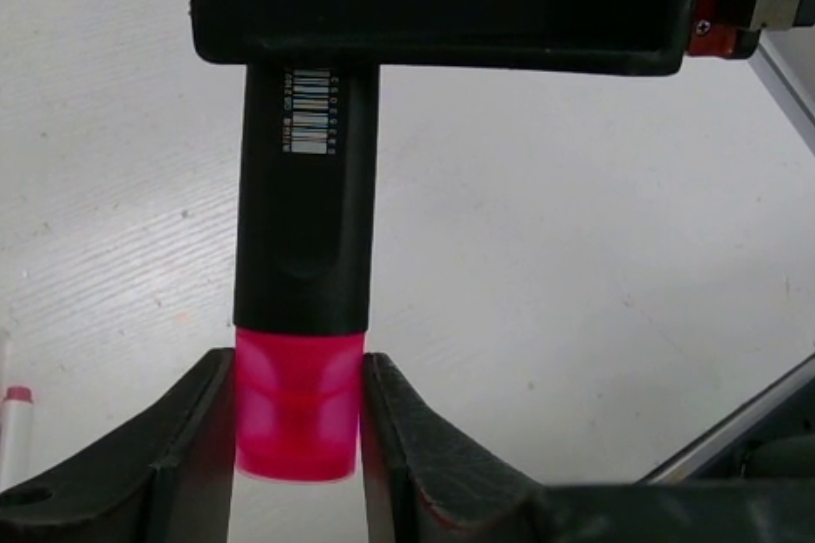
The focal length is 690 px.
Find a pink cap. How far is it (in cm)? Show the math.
Pixel: (295, 381)
Opposite edges: (294, 479), (300, 337)
Span in the image = √((300 − 294)² + (479 − 337)²) = 142 px
Actual span ≈ 3.0 cm
Depth = focal length × actual span ÷ span in the image = 690 × 3.0 ÷ 142 = 14.6 cm
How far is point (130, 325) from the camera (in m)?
0.33
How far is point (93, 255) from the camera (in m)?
0.34
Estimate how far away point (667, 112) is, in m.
0.47
